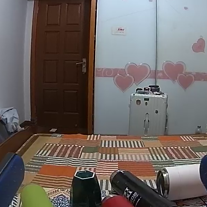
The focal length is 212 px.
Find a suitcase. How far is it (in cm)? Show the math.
Pixel: (148, 113)
Edge pixels: (129, 113), (166, 115)
Apparent size = sqrt((166 - 129)^2 + (115 - 113)^2) = 37 px
Real size: about 36.7 cm
Depth = focal length * real size / apparent size = 212 * 36.7 / 37 = 210.3 cm
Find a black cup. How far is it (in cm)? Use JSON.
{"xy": [144, 198], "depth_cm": 38.2}
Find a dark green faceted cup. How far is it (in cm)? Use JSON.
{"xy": [84, 192], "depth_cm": 40.3}
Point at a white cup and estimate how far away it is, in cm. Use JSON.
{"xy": [182, 183], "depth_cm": 42.9}
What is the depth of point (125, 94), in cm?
242.0
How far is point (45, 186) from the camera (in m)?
0.826
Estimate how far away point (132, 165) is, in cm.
108.6
